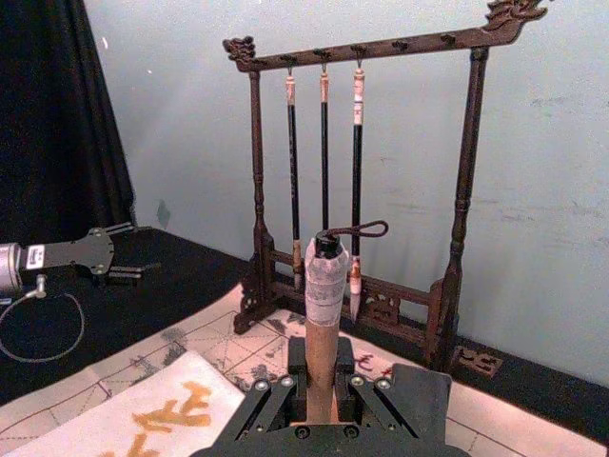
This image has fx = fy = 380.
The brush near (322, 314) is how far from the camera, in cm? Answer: About 12.6 cm
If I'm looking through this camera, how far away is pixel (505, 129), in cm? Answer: About 39.2 cm
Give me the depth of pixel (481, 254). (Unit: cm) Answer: About 44.4 cm
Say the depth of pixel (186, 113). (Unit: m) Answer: About 0.759 m
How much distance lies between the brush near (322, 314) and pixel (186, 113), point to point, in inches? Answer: About 28.6 in
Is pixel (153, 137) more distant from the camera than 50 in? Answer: Nope
